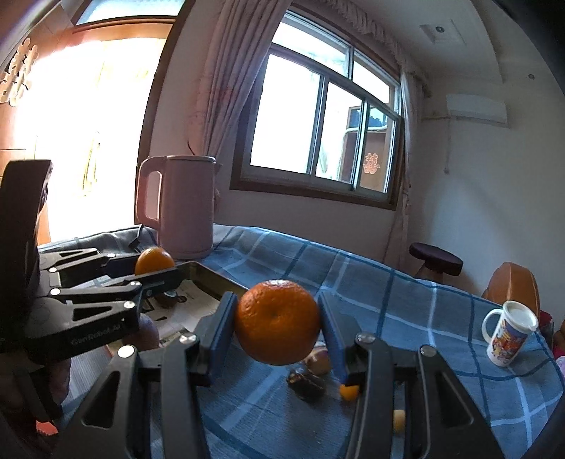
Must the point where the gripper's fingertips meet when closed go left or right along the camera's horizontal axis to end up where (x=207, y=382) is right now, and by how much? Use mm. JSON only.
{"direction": "left", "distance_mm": 25}

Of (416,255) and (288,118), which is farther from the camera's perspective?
(416,255)

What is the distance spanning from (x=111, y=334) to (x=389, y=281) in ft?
1.451

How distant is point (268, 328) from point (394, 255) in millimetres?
2558

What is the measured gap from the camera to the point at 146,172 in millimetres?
400

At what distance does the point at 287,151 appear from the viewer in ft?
4.747

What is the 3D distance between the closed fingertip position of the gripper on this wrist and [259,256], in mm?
357

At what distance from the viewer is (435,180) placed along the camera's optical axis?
1.942 metres

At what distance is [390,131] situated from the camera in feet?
6.378

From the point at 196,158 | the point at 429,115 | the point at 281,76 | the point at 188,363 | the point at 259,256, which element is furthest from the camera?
the point at 429,115

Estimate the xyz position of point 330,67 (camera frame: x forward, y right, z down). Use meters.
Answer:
(1.344, 0.462, -1.466)

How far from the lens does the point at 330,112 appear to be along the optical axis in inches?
59.32

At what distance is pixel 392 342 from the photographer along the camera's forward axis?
0.274 metres

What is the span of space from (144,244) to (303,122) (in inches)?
55.31

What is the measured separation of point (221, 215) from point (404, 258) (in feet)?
6.861

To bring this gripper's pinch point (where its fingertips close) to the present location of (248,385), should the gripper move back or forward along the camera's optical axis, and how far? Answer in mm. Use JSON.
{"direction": "forward", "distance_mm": 59}

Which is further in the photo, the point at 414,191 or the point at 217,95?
the point at 414,191

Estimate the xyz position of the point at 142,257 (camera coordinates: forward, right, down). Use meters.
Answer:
(0.159, -0.114, 0.014)

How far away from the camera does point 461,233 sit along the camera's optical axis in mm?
1719

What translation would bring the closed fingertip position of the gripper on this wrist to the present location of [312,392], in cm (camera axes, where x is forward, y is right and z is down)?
(3.4, 3.3, 10.4)

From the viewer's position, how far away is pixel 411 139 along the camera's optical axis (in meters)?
1.806

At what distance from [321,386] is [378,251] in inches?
94.08

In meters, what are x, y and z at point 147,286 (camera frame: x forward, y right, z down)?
(0.133, -0.092, 0.032)

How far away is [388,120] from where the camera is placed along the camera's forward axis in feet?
6.229

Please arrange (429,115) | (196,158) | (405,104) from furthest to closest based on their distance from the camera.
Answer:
(429,115)
(405,104)
(196,158)

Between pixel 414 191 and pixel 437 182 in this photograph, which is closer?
pixel 437 182

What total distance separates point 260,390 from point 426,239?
104.32 inches
